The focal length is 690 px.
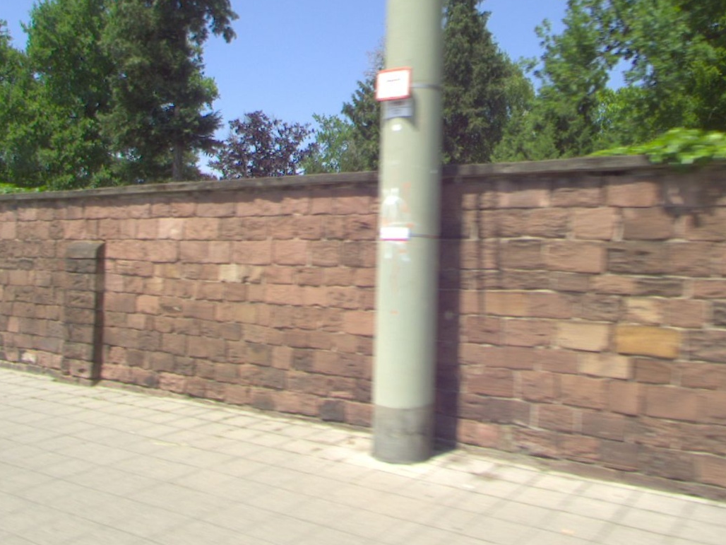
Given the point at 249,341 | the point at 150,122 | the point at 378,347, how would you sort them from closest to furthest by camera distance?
the point at 378,347, the point at 249,341, the point at 150,122

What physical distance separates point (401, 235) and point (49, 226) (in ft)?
16.5

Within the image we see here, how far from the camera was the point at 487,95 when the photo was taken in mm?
27611

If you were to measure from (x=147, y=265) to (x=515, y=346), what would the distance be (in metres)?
3.94

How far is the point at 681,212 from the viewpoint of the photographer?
405 cm

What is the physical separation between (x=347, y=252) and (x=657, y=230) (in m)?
2.35

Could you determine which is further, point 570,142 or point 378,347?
point 570,142

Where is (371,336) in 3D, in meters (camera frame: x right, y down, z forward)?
(0.07, 0.47, 5.37)

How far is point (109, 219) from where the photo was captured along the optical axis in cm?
733

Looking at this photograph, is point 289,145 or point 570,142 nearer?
point 570,142

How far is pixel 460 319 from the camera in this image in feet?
16.2

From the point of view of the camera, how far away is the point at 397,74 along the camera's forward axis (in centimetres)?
455

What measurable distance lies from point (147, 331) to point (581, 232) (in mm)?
4468

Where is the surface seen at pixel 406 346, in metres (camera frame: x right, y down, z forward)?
(0.29, 0.46, 4.58)

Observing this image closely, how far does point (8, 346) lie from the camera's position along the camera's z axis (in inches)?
330

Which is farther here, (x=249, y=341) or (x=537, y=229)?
(x=249, y=341)

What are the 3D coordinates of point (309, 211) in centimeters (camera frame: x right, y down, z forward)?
(-43, -49, 575)

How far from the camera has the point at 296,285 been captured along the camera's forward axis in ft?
19.1

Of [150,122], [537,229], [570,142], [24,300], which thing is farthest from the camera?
[570,142]

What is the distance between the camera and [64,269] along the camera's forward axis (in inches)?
305

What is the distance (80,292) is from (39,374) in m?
1.10

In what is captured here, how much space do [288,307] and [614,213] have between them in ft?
9.14

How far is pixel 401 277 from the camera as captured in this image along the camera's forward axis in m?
4.59
